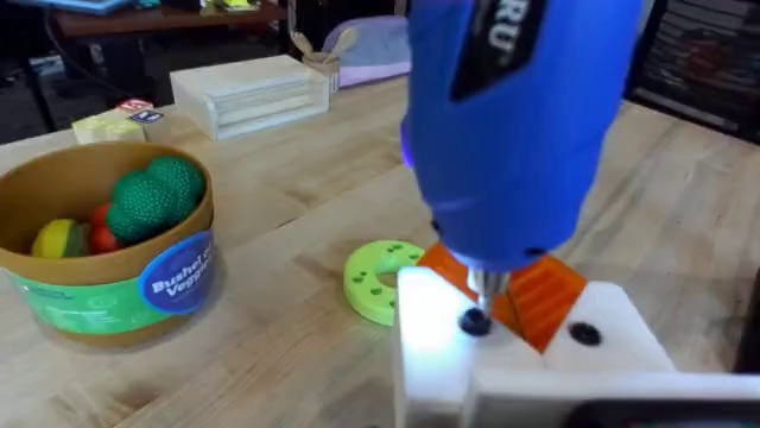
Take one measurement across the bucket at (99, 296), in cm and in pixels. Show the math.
Actual span ≈ 15.5 cm
Edge pixels: (106, 143), (106, 346)
Span in pixels = 346 - 143 = 203 px
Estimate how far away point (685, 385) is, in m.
0.08
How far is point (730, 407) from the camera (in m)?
0.08
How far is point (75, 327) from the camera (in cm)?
28.2
